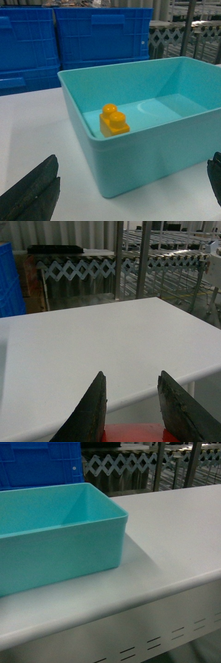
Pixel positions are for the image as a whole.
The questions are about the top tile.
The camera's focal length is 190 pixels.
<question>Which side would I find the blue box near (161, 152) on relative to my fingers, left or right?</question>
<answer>right</answer>
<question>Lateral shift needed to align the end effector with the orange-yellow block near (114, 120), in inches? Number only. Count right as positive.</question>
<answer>-0.6</answer>
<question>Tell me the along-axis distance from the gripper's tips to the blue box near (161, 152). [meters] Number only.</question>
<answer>0.092</answer>
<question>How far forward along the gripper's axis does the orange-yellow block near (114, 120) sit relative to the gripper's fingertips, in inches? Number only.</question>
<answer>6.5</answer>
